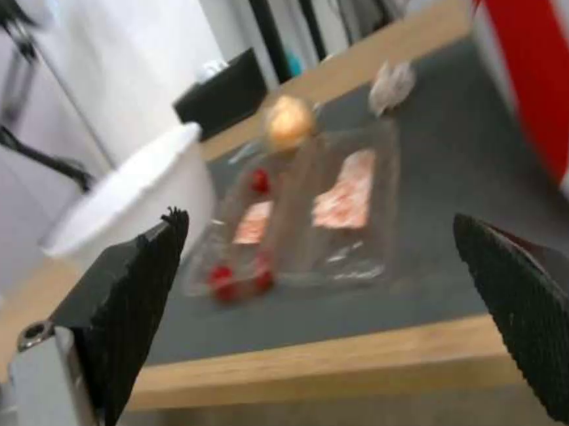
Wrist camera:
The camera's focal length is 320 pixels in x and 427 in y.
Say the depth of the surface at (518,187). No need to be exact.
It's 24 cm away.

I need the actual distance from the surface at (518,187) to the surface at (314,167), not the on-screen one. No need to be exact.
That's roughly 22 cm.

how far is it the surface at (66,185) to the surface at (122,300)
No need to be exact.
approx 124 cm

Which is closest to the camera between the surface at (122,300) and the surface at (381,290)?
The surface at (122,300) is nearer the lens.

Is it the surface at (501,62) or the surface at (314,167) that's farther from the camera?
I think the surface at (314,167).

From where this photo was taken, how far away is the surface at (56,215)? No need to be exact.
About 116 cm.

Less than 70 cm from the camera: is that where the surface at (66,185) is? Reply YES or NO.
NO

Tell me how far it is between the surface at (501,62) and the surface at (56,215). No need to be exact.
I get 136 cm.

